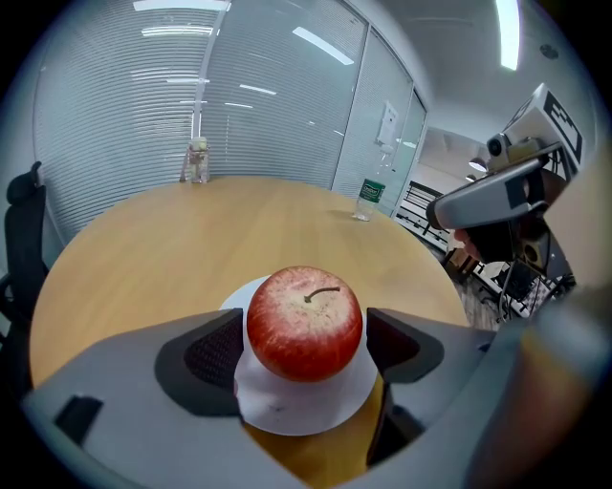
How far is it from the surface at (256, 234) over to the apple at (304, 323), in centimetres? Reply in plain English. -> distance from the surface at (256, 234) to the apple at (304, 323) is roughly 20.7 centimetres
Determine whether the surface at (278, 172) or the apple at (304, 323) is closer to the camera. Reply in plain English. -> Between the apple at (304, 323) and the surface at (278, 172), the nearer to the camera turns out to be the apple at (304, 323).
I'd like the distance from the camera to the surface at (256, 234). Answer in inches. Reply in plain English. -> Along the camera's viewing axis, the surface at (256, 234) is 9.5 inches out.
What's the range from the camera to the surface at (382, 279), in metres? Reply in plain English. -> Along the camera's viewing axis, the surface at (382, 279) is 0.203 metres out.
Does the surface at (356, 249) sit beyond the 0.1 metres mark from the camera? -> Yes.
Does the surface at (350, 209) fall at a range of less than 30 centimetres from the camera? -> No.
